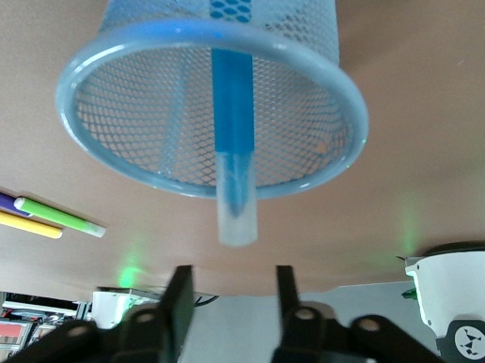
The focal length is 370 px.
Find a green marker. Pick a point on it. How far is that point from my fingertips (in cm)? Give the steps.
Where the fingertips would meet: pixel (233, 284), depth ~ 16.4 cm
Green marker: pixel (28, 206), depth ~ 45.3 cm
Forward = object depth - fingertip depth = 45.3 - 16.4 = 28.9 cm
Right of the fingertips ~ -27.7 cm
Down from the fingertips ~ 0.9 cm
Total distance = sqrt(forward**2 + right**2 + down**2) = sqrt(28.9**2 + (-27.7)**2 + 0.9**2) = 40.0 cm
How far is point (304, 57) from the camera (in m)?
0.083
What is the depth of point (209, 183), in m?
0.149
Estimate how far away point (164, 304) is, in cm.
12.6
